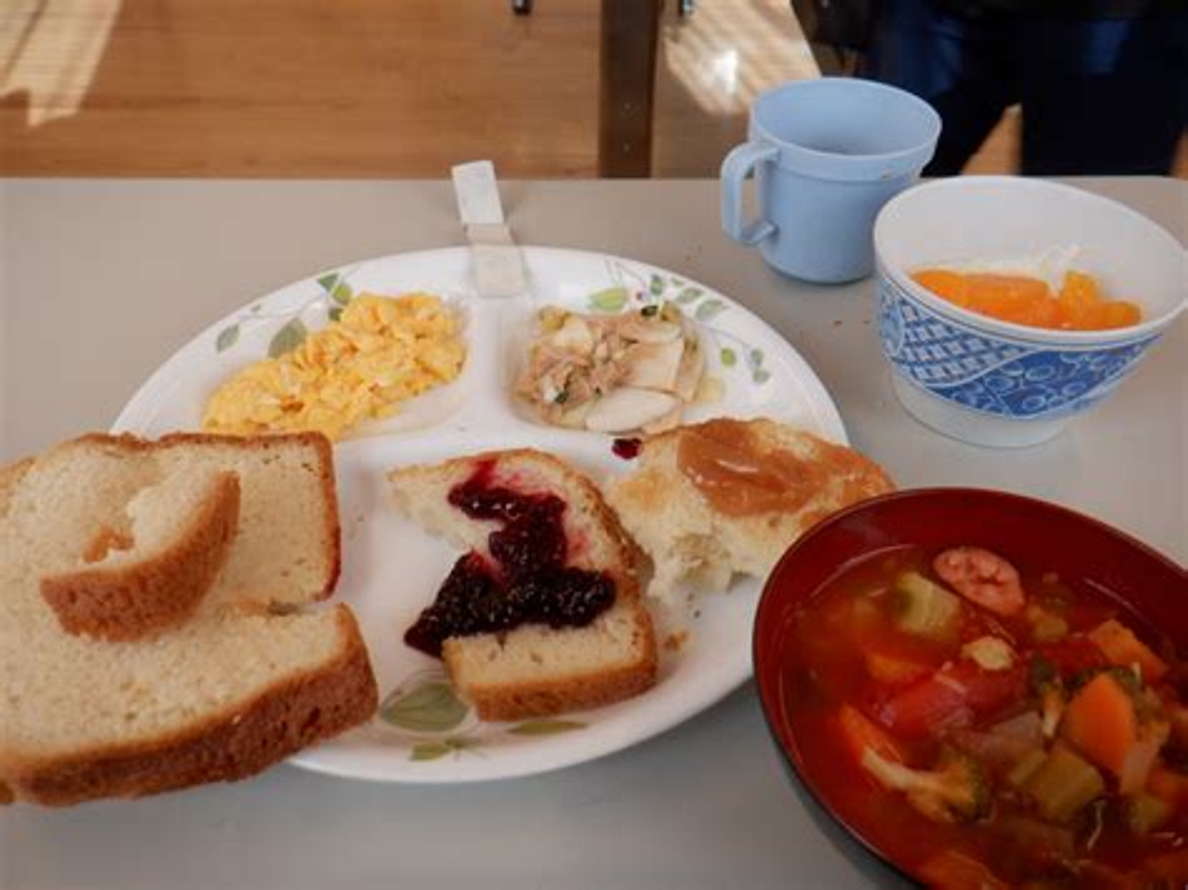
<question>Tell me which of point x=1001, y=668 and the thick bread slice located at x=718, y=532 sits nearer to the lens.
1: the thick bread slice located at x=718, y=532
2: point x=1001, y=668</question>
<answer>2</answer>
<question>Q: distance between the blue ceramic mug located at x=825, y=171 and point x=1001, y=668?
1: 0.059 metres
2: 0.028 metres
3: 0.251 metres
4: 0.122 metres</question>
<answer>3</answer>
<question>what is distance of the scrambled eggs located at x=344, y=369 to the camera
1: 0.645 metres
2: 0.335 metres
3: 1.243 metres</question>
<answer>1</answer>
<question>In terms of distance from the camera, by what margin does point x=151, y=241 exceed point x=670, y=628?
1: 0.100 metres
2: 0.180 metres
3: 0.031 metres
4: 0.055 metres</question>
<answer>2</answer>
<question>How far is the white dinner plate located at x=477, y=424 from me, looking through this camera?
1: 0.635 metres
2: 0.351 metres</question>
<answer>1</answer>
